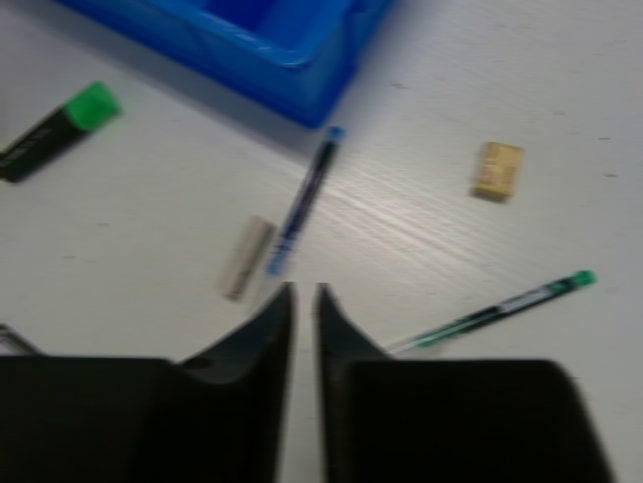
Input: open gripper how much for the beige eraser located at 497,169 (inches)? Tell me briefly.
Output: 0.9 in, roughly.
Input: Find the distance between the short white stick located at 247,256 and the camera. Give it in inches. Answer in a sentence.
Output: It's about 10.0 in away.
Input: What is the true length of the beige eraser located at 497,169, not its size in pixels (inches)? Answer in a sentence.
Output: It comes to about 1.4 in.
